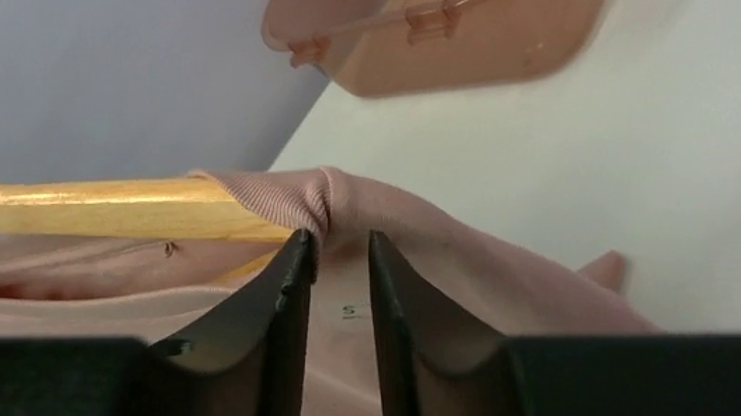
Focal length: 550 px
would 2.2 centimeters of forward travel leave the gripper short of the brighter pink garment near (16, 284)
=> yes
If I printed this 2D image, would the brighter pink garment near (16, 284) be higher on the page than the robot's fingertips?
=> no
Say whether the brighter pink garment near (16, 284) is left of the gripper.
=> yes
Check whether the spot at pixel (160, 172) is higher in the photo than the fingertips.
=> yes
